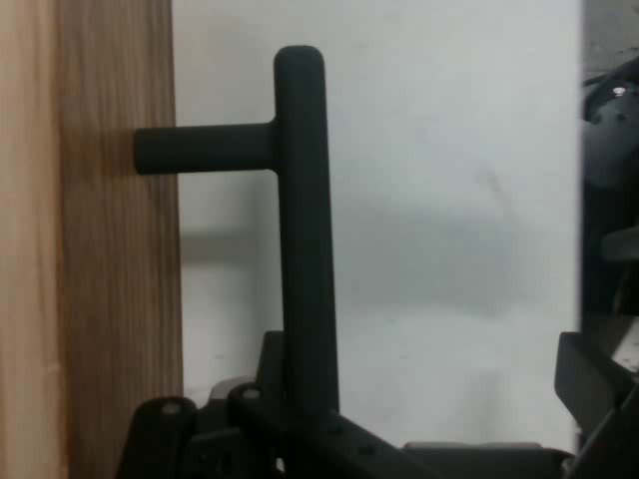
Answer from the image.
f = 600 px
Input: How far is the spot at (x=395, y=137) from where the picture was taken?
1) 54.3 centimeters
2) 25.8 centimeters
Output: 2
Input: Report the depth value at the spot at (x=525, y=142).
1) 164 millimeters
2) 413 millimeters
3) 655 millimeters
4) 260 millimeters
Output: 4
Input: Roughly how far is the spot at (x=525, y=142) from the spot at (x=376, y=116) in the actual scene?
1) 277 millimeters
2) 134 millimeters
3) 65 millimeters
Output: 3
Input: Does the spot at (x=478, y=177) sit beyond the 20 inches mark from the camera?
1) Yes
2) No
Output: 2
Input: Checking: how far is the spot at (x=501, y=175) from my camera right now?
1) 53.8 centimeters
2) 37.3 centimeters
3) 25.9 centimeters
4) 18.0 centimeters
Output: 3
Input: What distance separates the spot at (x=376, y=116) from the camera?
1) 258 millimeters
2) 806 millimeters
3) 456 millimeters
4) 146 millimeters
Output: 1
